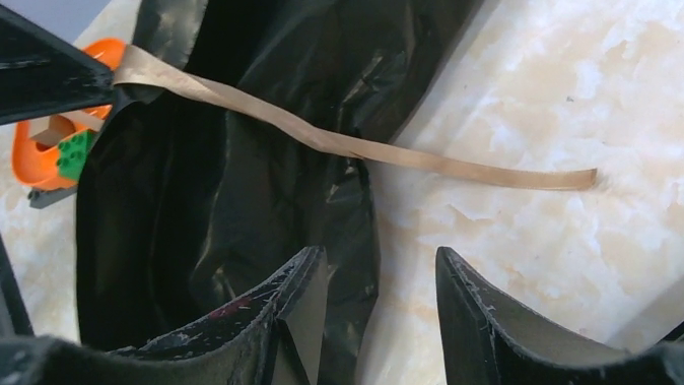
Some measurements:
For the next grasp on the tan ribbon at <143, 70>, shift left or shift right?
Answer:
left
